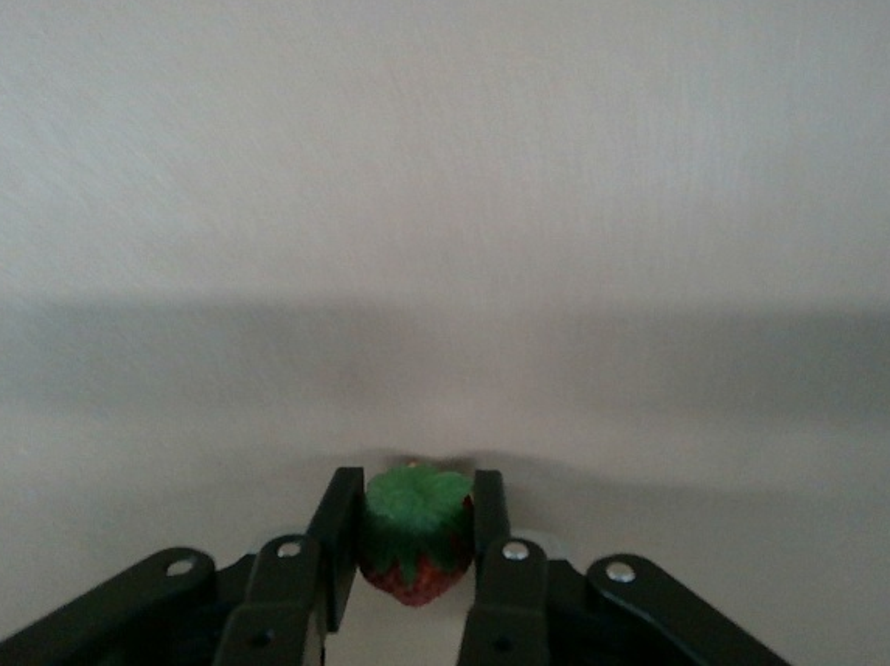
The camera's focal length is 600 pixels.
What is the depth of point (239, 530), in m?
0.174
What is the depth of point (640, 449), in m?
0.170
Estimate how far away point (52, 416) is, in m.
0.172
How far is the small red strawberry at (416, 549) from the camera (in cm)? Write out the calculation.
Physical size ≈ 3.2 cm
Edge pixels: (416, 464), (416, 606)
Size in pixels = 606 − 464 = 142 px
Distance from the camera = focal length × physical size / size in pixels = 600 × 3.2 / 142 = 13.5 cm
